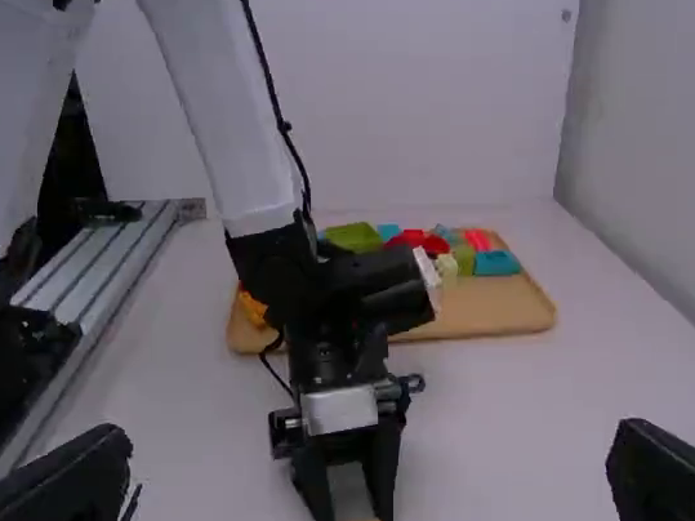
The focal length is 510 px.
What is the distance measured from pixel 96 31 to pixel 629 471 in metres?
0.869

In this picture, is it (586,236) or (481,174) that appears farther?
(481,174)

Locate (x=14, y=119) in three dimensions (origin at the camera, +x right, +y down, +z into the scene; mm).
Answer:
(-203, -86, 315)

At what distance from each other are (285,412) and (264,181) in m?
0.160

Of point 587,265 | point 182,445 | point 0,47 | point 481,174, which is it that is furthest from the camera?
point 481,174

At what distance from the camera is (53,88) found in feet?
1.059

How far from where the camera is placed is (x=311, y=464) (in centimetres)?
33.4

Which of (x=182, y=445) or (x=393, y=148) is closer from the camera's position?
(x=182, y=445)

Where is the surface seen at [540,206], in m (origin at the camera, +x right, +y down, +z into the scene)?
(0.343, -0.095, 0.882)

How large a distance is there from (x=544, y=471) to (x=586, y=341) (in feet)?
0.640

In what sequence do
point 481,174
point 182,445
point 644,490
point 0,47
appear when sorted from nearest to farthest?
point 644,490 < point 0,47 < point 182,445 < point 481,174

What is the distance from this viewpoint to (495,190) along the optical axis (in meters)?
0.898

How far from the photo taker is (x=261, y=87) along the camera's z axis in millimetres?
323

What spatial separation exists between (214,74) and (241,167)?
59 mm

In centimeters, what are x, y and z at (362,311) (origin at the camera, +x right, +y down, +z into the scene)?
(1.2, 3.9, 39.3)

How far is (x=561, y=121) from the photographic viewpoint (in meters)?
0.848

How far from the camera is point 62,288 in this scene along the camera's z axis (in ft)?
2.026

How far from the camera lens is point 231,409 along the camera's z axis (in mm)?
475

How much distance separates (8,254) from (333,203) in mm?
581

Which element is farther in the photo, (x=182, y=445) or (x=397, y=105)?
(x=397, y=105)

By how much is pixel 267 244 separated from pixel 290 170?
0.054m

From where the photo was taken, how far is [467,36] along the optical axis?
778mm

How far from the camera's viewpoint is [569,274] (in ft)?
2.195
